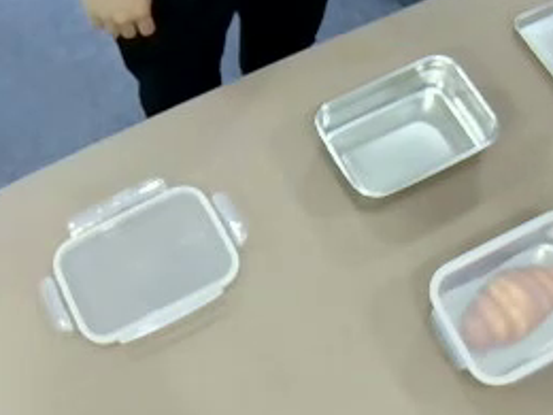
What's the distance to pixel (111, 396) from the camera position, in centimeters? It's roughly 76.7 centimeters from the lens.
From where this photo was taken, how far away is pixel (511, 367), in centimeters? That's 77.7 centimeters.
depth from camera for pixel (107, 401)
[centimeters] It's 76.6 centimeters away.
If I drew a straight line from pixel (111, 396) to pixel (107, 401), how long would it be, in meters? ~0.006 meters
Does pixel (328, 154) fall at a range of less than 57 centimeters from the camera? nope
